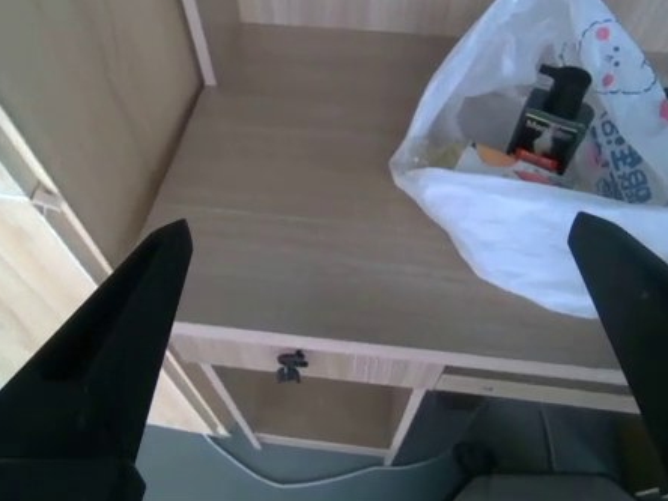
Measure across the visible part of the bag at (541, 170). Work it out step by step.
Actual size ≈ 22.8 cm
Edge pixels: (456, 247), (651, 72)
Apparent size = √((651 − 456)² + (247 − 72)²) = 262 px
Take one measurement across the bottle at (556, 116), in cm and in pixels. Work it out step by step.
Actual size ≈ 5.8 cm
Edge pixels: (526, 104), (587, 129)
Apparent size = √((587 − 526)² + (129 − 104)²) = 66 px
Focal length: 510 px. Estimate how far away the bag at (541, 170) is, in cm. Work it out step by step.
Depth = focal length × actual size / apparent size = 510 × 22.8 / 262 = 44.4 cm
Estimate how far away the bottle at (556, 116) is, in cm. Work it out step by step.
Depth = focal length × actual size / apparent size = 510 × 5.8 / 66 = 44.8 cm
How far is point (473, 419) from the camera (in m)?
1.065
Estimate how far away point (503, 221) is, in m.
0.397
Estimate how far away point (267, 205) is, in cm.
51.5
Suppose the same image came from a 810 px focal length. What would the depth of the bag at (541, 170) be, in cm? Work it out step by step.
Depth = focal length × actual size / apparent size = 810 × 22.8 / 262 = 70.5 cm
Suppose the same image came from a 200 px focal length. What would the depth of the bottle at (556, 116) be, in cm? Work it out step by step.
Depth = focal length × actual size / apparent size = 200 × 5.8 / 66 = 17.6 cm
